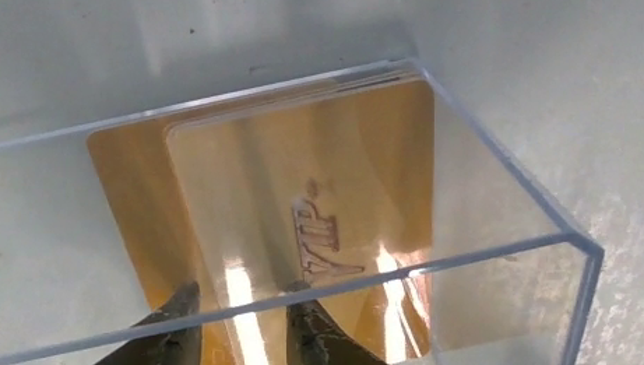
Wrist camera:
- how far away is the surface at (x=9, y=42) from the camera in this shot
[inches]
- 4.3 inches
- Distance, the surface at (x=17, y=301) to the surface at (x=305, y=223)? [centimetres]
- 7.7 centimetres
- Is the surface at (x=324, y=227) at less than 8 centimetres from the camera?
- Nope
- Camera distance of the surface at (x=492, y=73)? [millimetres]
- 136 millimetres
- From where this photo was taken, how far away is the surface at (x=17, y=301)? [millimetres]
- 144 millimetres
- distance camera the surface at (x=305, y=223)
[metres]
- 0.137 metres
